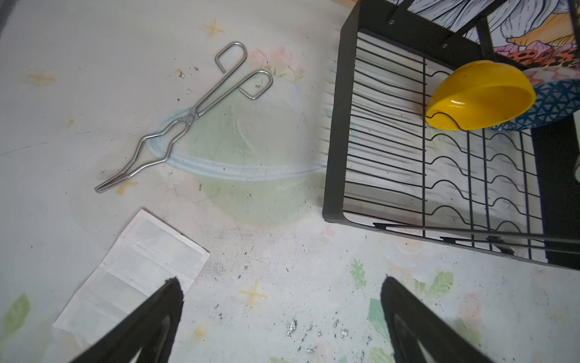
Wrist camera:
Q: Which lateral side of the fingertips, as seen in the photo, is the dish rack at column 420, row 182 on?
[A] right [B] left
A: [A]
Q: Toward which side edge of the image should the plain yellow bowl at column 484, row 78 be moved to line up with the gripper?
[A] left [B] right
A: [A]
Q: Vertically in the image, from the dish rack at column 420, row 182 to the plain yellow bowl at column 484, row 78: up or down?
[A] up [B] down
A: [A]
